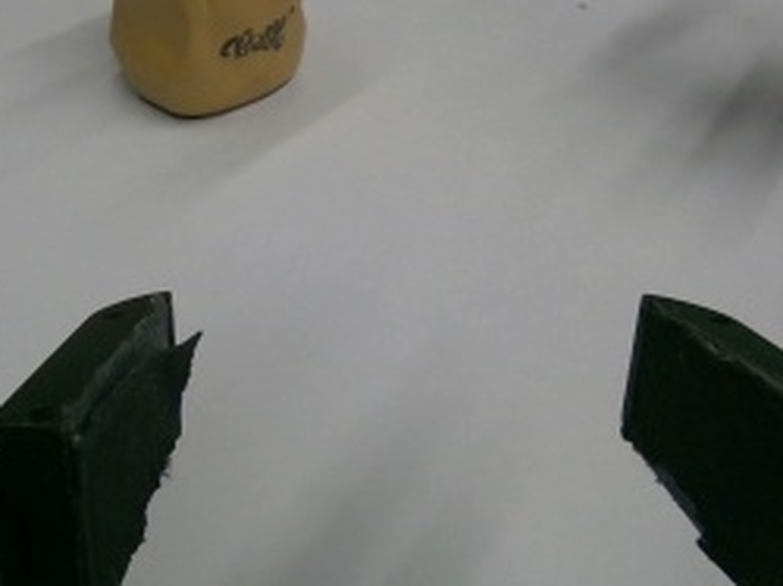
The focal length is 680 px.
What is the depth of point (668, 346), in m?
0.09
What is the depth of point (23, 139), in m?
0.27
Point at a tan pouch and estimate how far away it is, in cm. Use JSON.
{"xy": [208, 29], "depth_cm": 26.3}
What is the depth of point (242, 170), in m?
0.28
